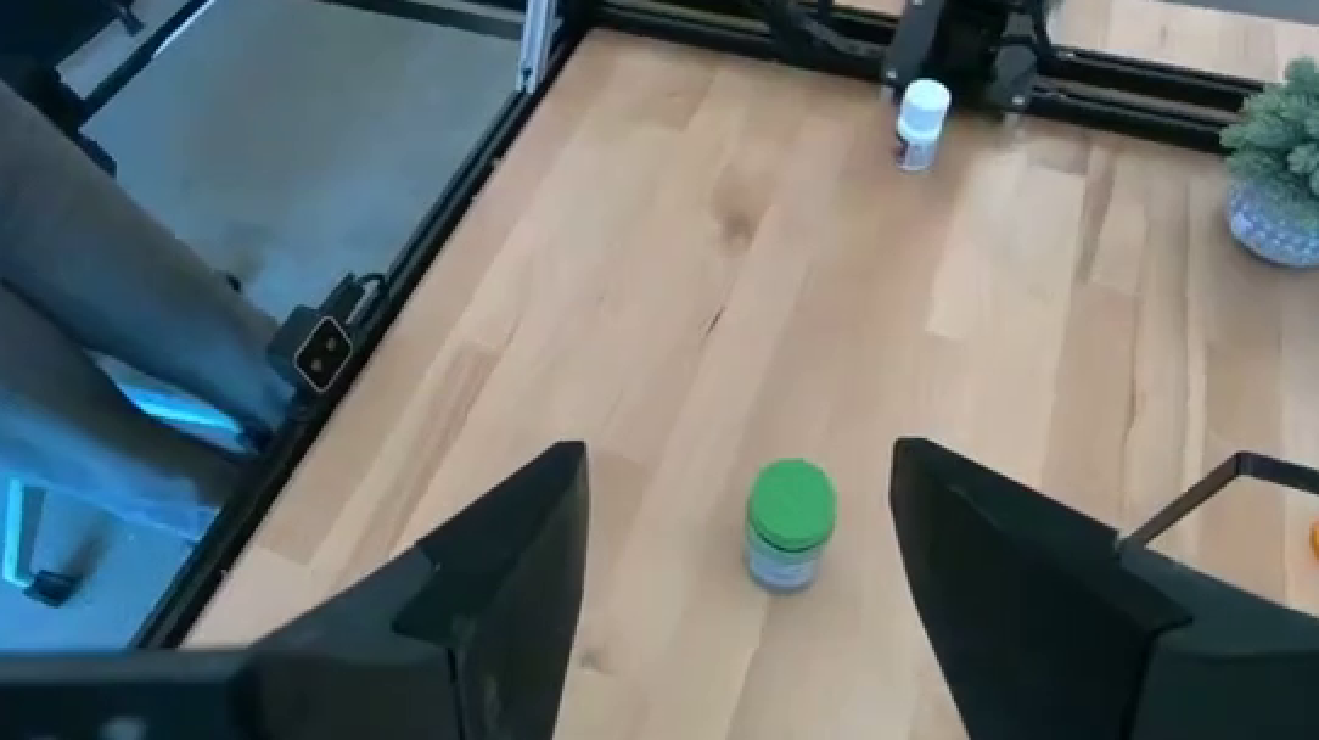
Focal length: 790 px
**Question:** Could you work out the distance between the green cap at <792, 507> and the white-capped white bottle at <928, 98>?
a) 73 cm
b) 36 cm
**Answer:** b)

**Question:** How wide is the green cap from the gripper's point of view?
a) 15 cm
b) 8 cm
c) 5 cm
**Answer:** c)

